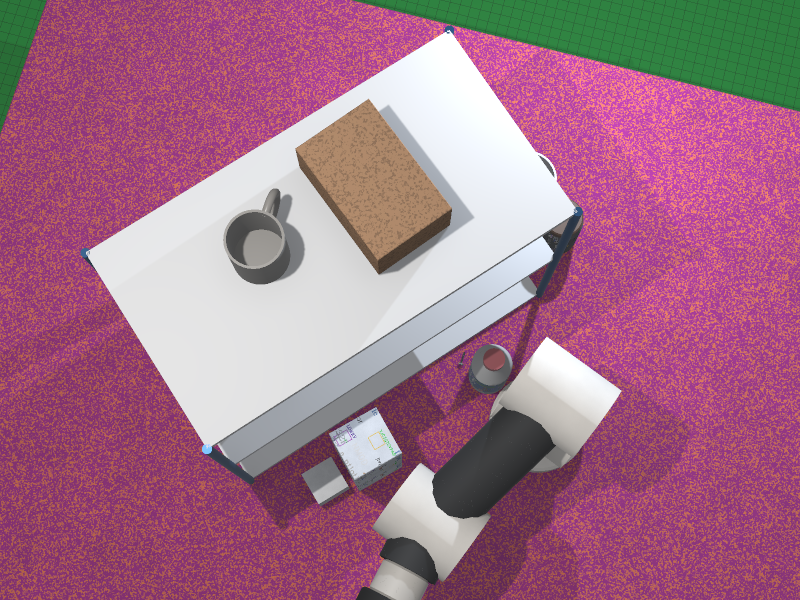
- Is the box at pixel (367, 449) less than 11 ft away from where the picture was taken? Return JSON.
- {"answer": true}
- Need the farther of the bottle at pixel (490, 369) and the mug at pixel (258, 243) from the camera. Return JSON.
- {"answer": "bottle"}
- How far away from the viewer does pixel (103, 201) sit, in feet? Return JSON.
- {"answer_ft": 6.6}
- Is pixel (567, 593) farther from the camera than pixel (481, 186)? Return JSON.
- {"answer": true}
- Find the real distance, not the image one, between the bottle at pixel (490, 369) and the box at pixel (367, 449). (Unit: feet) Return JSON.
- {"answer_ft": 0.7}
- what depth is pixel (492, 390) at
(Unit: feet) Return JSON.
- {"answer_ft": 6.2}
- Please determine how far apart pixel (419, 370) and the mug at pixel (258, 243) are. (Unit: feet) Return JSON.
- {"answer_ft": 1.6}
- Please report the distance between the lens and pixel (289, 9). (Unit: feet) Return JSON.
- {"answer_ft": 6.8}
